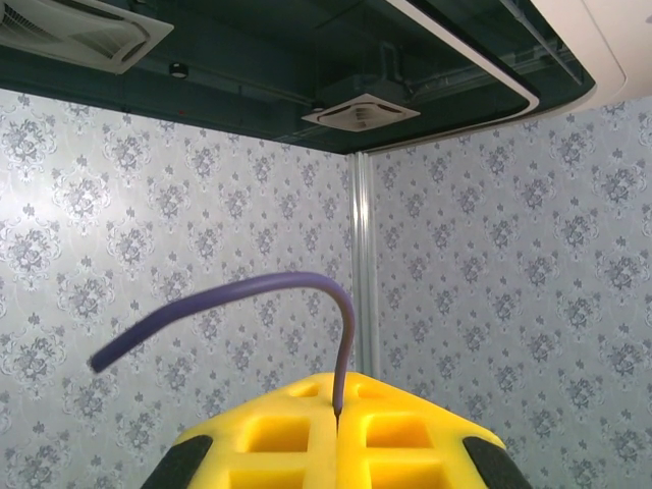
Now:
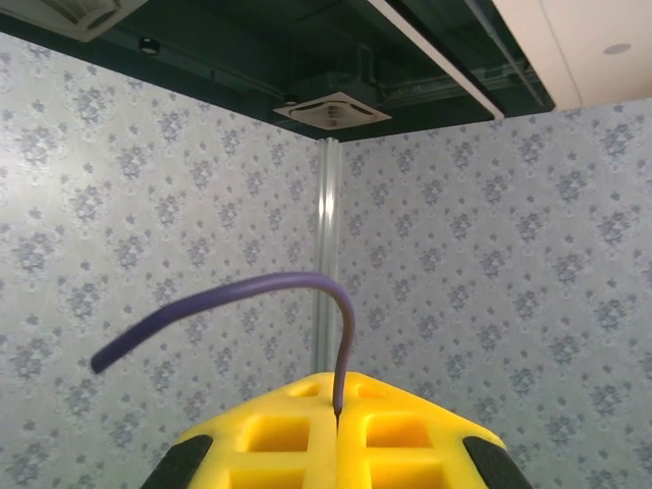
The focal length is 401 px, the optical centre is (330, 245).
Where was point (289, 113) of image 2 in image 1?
[318, 119]
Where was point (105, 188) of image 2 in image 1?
[147, 230]
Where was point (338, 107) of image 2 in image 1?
[366, 108]
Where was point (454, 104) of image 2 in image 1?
[485, 92]
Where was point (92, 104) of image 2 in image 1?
[129, 151]
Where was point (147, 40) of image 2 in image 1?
[176, 65]
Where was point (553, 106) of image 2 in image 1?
[593, 83]
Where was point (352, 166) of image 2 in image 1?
[384, 179]
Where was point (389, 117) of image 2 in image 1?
[418, 113]
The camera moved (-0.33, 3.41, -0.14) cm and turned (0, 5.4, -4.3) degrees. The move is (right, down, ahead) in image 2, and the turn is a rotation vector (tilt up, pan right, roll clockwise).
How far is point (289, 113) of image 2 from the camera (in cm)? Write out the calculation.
Match in image 1: (318, 119)
Lens distortion: small
With the camera's turn undone = (318, 119) rotated by (0, -5.4, 4.3) degrees = (290, 116)
Disparity in y = 116 - 113 = 3 px, too small to triangulate
Depth by eye ≈ 380.1 cm
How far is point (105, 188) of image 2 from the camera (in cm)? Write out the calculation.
Match in image 1: (147, 230)
Lens distortion: small
With the camera's turn undone = (147, 230) rotated by (0, -5.4, 4.3) degrees = (101, 213)
Disparity in y = 213 - 188 = 25 px
Pixels from centre = 213 - 245 = -32 px
Depth = (focal length * move down - pixels from centre * move ahead) / disparity = (401 * 3.41 - (-32) * (-0.14)) / 25 = (1367.41 - 4.48) / 25 = 1362.93 / 25 = 54.5 cm
